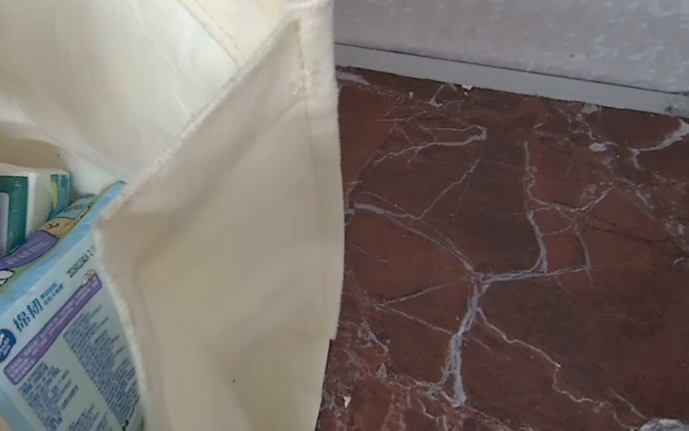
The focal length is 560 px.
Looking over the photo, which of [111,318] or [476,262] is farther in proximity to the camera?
[476,262]

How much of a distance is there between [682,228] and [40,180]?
17.24 inches

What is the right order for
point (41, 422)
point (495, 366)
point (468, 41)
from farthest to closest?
point (468, 41) > point (495, 366) > point (41, 422)

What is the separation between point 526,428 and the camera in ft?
1.297

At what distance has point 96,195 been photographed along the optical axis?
33.1 centimetres

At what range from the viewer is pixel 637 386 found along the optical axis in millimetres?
413

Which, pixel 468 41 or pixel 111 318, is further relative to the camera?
pixel 468 41

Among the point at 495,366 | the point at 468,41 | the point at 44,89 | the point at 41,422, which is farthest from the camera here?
the point at 468,41

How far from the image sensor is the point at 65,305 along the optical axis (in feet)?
0.857

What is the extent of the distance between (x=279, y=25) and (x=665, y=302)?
39.6cm

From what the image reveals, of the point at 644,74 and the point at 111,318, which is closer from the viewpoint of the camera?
the point at 111,318

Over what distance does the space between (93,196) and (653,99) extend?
444 millimetres

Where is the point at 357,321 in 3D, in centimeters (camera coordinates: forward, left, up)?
(40.1, -0.5, -6.6)

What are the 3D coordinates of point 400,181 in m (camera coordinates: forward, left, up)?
(0.439, -0.038, 0.025)

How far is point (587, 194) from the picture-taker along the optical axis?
453 mm

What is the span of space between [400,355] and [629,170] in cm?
22.1

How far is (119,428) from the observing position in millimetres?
283

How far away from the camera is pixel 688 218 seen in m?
0.457

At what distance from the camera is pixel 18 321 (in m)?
0.239

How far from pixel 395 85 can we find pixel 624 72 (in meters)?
0.190

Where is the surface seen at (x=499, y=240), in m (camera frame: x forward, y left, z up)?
(0.433, -0.105, -0.014)

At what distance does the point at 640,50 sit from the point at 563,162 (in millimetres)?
108

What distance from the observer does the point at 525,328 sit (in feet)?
1.363
